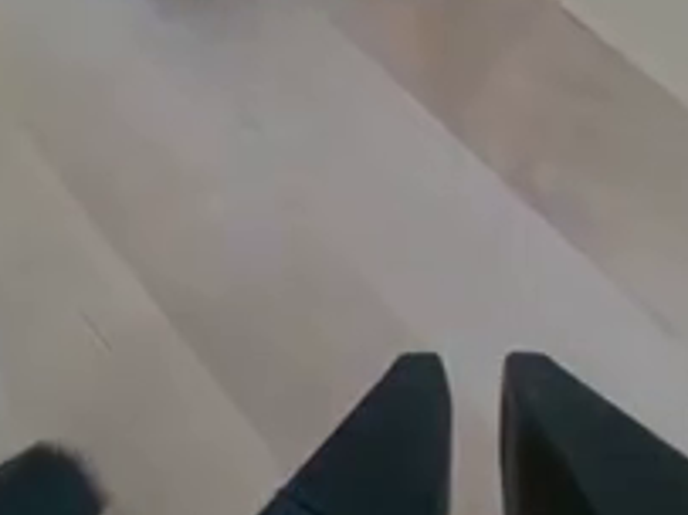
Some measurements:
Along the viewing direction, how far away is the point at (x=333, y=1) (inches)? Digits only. 13.5
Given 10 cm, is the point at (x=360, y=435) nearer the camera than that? Yes.
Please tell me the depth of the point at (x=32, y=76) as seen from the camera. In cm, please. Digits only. 37.1
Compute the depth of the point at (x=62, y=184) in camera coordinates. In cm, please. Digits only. 35.0
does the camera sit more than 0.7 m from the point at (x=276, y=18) No.
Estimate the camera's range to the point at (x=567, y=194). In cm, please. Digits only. 29.5
